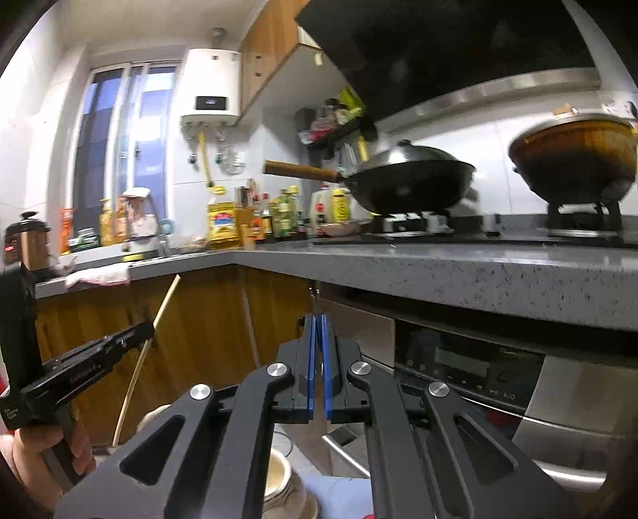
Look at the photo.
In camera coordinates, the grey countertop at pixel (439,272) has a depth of 20.4 cm.
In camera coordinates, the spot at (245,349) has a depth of 88.8 cm.
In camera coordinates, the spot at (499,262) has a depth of 15.3 cm.
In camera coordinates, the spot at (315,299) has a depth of 45.7 cm.
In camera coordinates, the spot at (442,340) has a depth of 24.1 cm.
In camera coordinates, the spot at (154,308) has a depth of 69.3 cm.
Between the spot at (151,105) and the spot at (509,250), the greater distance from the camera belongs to the spot at (151,105).
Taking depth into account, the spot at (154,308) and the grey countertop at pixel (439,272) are 83.7 cm apart.
